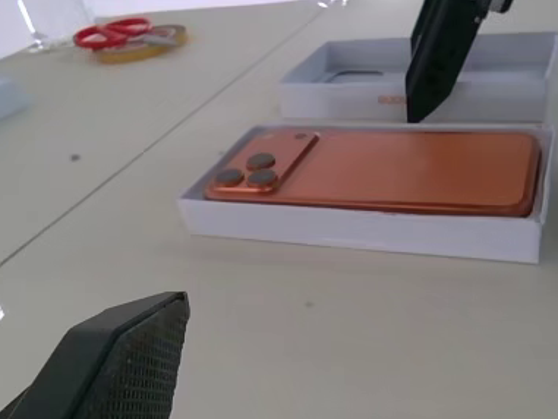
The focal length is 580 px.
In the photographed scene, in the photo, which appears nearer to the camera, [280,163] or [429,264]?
[429,264]

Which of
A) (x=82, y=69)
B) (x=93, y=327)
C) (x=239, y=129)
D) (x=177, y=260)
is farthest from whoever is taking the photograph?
(x=82, y=69)

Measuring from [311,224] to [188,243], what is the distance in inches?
2.73

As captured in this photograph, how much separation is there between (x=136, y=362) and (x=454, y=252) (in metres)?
0.19

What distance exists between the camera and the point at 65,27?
2.434 ft

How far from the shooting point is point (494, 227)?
0.23 m

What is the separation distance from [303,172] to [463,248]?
93mm

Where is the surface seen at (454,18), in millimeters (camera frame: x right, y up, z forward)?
(93, 101, 310)

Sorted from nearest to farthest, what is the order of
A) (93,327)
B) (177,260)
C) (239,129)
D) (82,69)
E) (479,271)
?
(93,327) → (479,271) → (177,260) → (239,129) → (82,69)

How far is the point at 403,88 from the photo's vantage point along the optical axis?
14.42 inches

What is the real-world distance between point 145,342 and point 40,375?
0.055ft

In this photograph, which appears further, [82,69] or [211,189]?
[82,69]

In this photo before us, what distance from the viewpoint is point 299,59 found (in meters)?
0.53

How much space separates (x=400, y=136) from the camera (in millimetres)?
310

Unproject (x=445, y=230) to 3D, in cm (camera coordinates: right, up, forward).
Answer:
(7.0, -0.9, 24.0)

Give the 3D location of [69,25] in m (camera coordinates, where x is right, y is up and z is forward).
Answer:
(-0.251, 0.220, 0.743)

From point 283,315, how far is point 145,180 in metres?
0.17

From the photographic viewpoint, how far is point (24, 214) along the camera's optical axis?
0.37 meters

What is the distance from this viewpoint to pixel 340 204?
0.868ft

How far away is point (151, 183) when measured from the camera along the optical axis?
36.9 cm

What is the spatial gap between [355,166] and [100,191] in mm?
171

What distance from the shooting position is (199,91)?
50.5cm

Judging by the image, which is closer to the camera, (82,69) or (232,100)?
(232,100)
